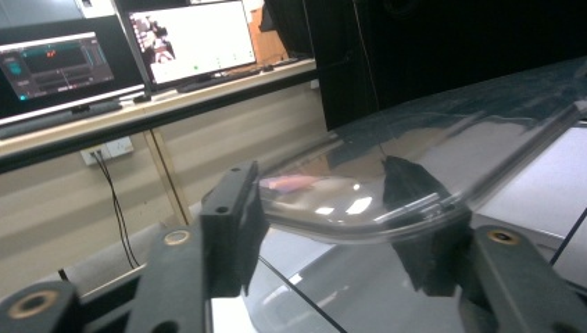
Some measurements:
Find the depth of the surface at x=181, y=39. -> About 152 cm
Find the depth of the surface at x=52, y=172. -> About 105 cm
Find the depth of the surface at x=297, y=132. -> About 173 cm
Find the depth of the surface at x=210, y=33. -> About 159 cm
